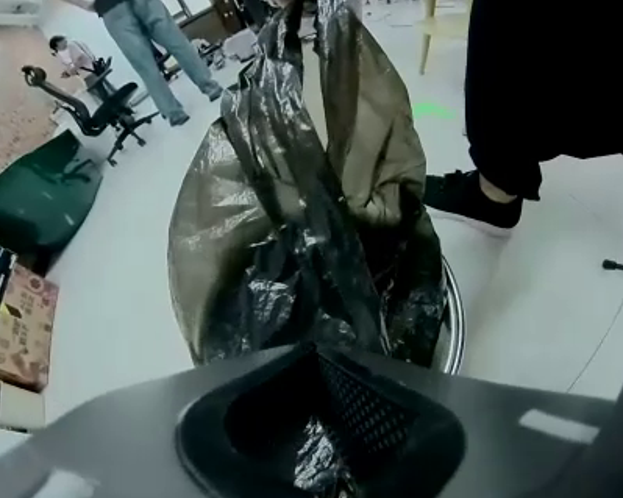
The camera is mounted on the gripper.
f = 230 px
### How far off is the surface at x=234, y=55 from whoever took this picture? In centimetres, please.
189.2

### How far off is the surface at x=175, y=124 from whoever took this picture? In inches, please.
58.6

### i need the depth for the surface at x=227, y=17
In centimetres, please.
250.1

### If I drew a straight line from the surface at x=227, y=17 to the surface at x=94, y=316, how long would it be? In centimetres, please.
417.5

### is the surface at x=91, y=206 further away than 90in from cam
No

